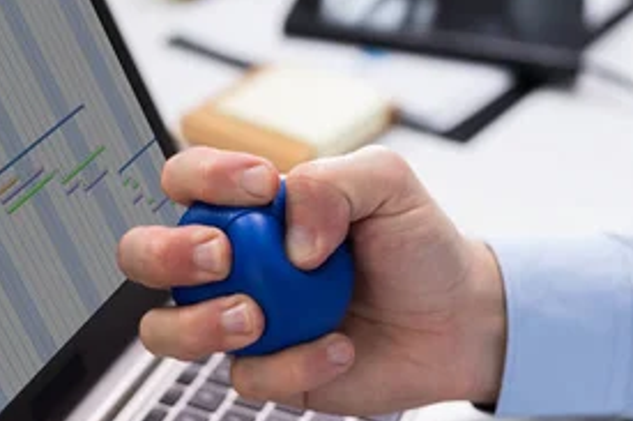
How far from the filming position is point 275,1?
0.98 m

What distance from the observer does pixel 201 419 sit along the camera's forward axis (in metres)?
0.54

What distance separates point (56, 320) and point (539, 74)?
0.48 meters

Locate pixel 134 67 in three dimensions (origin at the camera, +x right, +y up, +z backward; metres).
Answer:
(-0.09, 0.07, -0.59)

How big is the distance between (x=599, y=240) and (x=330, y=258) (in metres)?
0.18

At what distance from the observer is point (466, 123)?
83cm

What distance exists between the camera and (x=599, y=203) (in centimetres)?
76

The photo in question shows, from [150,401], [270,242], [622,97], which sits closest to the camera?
[270,242]

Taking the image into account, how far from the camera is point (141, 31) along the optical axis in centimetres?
94

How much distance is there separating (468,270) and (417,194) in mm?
58

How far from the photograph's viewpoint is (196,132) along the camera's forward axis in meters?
0.76

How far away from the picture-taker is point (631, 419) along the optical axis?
1.92 feet

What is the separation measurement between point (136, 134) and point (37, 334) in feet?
0.39

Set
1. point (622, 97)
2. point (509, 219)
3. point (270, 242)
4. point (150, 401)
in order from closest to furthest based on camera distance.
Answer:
point (270, 242) < point (150, 401) < point (509, 219) < point (622, 97)

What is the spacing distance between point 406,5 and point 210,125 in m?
0.24

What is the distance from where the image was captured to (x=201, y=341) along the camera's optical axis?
1.53 ft

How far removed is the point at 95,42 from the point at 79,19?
0.04 ft

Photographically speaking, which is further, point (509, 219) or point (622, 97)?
point (622, 97)

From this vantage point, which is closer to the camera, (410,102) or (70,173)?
(70,173)

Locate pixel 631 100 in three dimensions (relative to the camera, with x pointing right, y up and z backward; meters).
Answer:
(0.23, 0.08, -0.88)

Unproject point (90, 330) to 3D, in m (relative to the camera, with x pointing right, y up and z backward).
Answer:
(-0.10, -0.06, -0.55)

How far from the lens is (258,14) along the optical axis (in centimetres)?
95

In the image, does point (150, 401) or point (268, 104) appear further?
point (268, 104)
